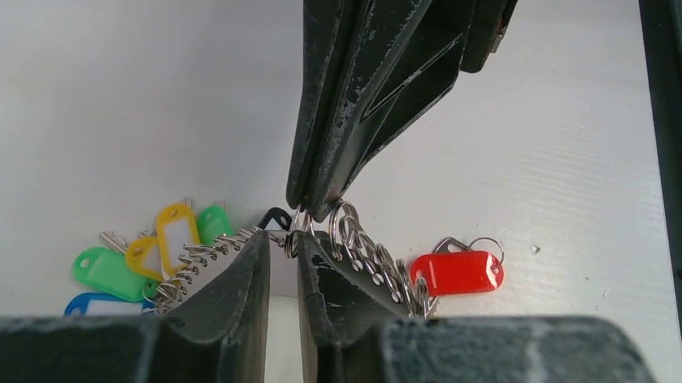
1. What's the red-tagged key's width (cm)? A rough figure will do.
3 cm
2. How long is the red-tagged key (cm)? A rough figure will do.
5 cm
